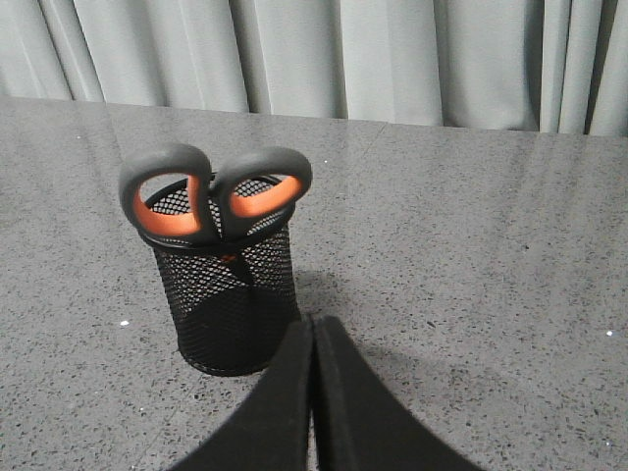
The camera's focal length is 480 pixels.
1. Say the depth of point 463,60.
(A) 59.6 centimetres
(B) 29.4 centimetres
A
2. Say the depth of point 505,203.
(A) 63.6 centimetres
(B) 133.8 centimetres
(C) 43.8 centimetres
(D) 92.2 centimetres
C
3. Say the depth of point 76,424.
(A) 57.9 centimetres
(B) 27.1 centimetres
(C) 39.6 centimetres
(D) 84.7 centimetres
B
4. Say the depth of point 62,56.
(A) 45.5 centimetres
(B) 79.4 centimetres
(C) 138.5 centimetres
B
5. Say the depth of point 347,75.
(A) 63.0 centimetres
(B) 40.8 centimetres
A
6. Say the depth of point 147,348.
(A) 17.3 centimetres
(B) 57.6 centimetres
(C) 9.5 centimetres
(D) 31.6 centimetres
D
